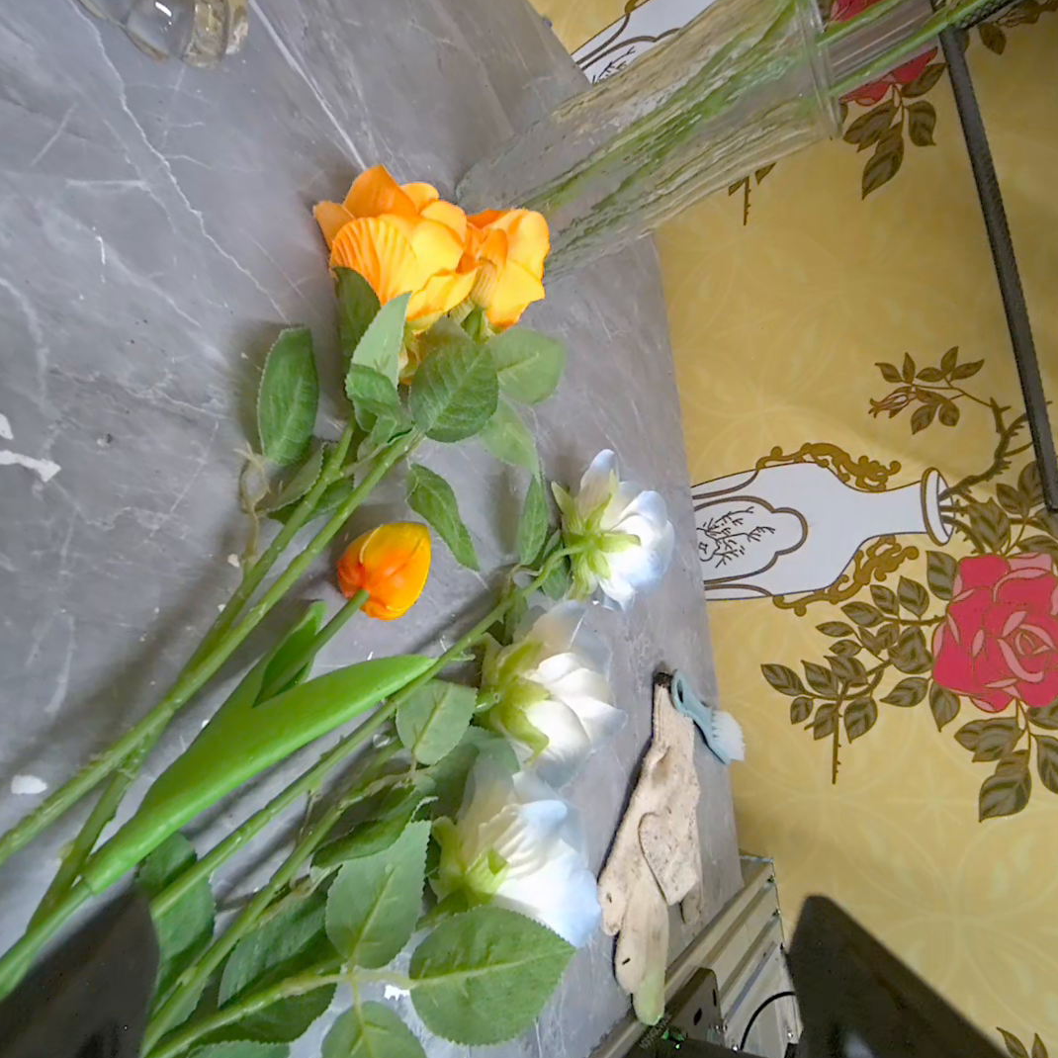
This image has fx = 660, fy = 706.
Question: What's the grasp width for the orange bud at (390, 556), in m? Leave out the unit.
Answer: 0.037

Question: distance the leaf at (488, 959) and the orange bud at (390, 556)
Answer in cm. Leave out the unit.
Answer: 14.4

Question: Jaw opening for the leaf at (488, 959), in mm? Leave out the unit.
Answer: 46

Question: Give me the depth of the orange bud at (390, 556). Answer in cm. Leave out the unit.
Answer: 26.8

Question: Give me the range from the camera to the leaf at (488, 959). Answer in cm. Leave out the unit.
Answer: 23.7

